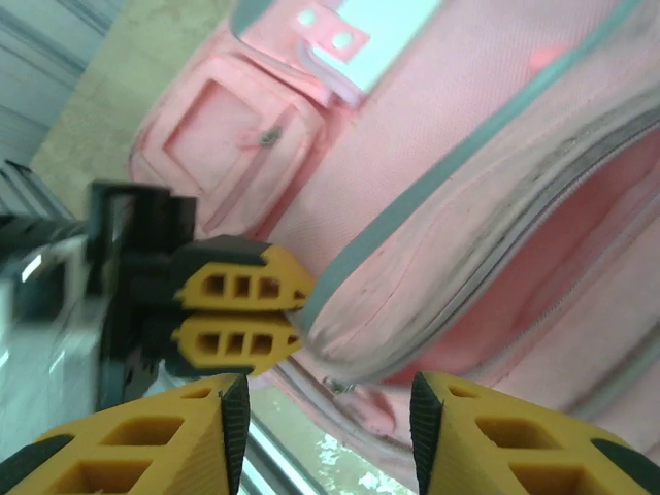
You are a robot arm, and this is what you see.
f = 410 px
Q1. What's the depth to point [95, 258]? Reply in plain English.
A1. Close to 0.166 m.

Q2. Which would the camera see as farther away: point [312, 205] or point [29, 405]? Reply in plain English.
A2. Point [312, 205] sits farther back.

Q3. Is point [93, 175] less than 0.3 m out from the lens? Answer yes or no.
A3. No.

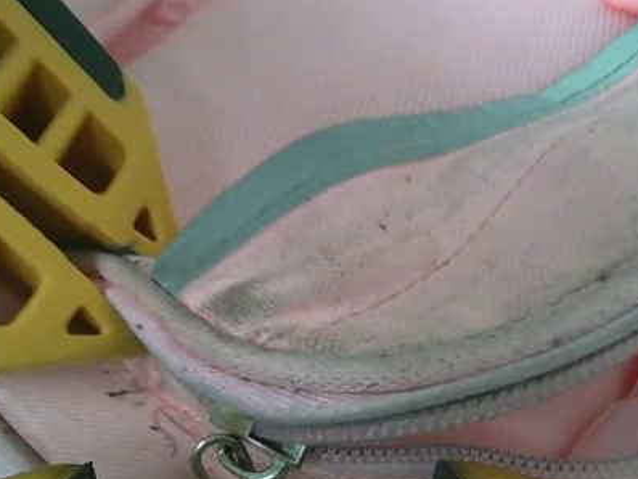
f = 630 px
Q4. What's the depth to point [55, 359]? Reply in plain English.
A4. Close to 0.093 m.

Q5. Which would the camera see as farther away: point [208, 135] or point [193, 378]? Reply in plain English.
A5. Point [208, 135] sits farther back.

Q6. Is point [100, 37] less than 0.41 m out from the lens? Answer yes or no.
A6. Yes.

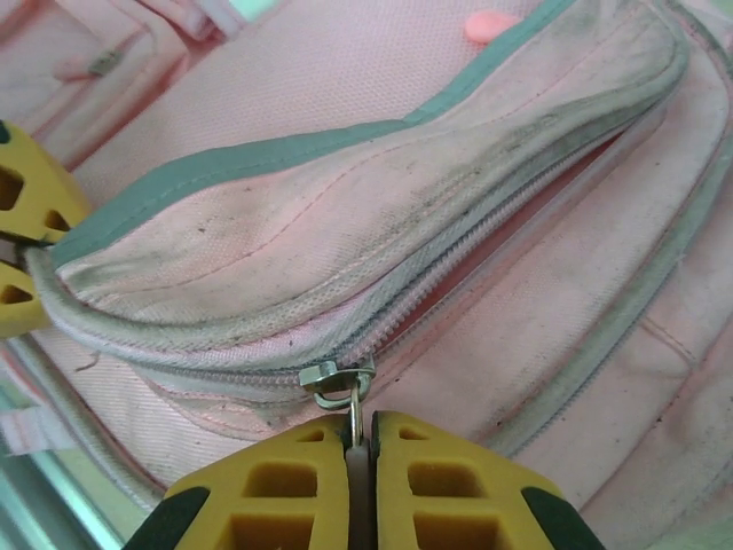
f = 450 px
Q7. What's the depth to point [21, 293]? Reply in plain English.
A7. Close to 0.110 m.

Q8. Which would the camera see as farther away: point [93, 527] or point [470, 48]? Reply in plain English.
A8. Point [93, 527] sits farther back.

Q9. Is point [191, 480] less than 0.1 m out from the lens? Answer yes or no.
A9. Yes.

